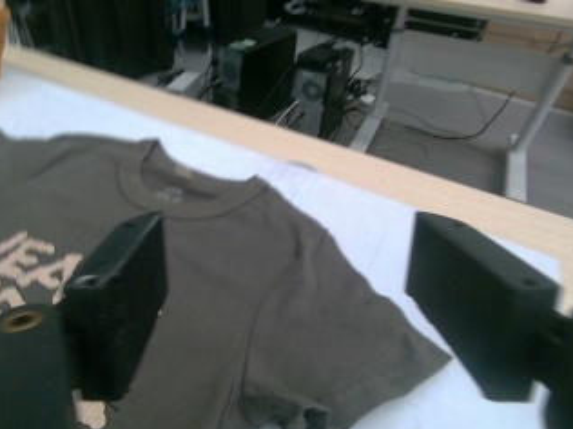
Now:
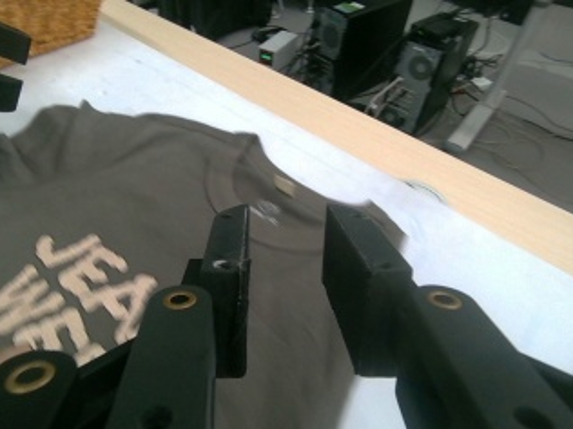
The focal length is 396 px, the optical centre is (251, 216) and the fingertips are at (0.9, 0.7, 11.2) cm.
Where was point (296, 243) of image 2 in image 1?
[198, 212]
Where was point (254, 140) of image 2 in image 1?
[155, 144]
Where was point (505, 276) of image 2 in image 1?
[360, 211]
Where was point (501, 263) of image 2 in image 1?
[357, 204]
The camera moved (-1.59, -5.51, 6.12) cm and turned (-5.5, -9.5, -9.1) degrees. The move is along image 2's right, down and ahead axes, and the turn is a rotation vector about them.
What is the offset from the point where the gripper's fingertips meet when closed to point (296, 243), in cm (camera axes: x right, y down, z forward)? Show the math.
Match in image 1: (198, 212)
Lens distortion: small
With the camera's turn undone = (198, 212) rotated by (5.5, 9.5, 9.1) degrees = (268, 171)
Shift in y = 171 − 243 = -72 px
Pixels from centre = 171 − 216 = -45 px
Depth = (focal length × move down − pixels from centre × move ahead) / shift = (396 × (-5.51) − (-45) × 6.12) / (-72) = (-2181.96 − (-275.4)) / (-72) = -1906.56 / (-72) = 26.5 cm
Right of the camera = (x − centre x) × depth / focal length = (296 − 251) × 26.5 / 396 = 3.0 cm
Down from the camera = (y − centre y) × depth / focal length = (243 − 216) × 26.5 / 396 = 1.8 cm
Offset = (right, down, depth) − fingertips = (3.0, 1.8, 26.5) − (0.9, 0.7, 11.2) = (2.1, 1.1, 15.3) cm
Between the fingers? no
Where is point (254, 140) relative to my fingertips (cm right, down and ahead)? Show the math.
Match in image 1: (155, 144)
Lens distortion: small
With the camera's turn undone = (155, 144) rotated by (5.5, 9.5, 9.1) degrees = (236, 97)
Shift in y = 97 − 140 = -43 px
Pixels from centre = 97 − 216 = -119 px
Depth = (focal length × move down − pixels from centre × move ahead) / shift = (396 × (-5.51) − (-119) × 6.12) / (-43) = (-2181.96 − (-728.28)) / (-43) = -1453.68 / (-43) = 33.8 cm
Right of the camera = (x − centre x) × depth / focal length = (254 − 251) × 33.8 / 396 = 0.3 cm
Down from the camera = (y − centre y) × depth / focal length = (140 − 216) × 33.8 / 396 = -6.5 cm
Offset = (right, down, depth) − fingertips = (0.3, -6.5, 33.8) − (0.9, 0.7, 11.2) = (-0.6, -7.2, 22.6) cm
Between the fingers? no
